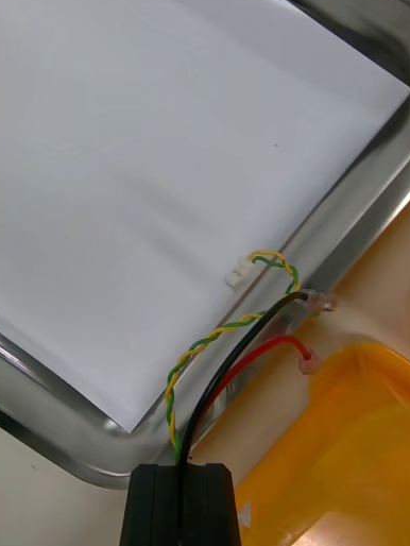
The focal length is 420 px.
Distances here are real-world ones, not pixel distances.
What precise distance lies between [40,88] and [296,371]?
0.606ft

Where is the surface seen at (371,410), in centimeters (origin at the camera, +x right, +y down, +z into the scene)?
(8.5, 7.0, 21.8)

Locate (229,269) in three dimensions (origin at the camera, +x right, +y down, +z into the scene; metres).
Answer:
(0.012, -0.002, 0.203)

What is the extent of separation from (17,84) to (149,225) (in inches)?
3.49

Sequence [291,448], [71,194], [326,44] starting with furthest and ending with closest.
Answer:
[291,448], [71,194], [326,44]

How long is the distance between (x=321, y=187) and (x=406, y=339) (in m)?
0.088

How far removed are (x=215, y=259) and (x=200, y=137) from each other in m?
0.057

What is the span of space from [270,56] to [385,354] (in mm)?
148

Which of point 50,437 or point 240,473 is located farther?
point 240,473

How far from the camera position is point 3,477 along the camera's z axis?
0.258 meters

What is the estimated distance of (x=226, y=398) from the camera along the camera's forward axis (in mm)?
191

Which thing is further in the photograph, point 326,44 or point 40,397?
point 40,397

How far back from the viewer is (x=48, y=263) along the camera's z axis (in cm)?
21.0

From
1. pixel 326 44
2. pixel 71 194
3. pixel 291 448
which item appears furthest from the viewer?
pixel 291 448

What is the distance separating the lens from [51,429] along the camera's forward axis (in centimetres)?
21.0

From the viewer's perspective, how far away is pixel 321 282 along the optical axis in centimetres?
17.2

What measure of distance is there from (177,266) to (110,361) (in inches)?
2.58

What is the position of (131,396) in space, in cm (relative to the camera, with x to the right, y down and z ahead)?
(-4.0, 6.8, 22.7)

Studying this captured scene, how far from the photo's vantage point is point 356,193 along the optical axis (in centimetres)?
17.4

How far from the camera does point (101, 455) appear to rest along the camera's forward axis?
21.3 centimetres

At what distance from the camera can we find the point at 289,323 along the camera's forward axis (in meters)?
0.178

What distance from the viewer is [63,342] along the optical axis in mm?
222

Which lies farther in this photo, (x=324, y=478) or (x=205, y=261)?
(x=324, y=478)
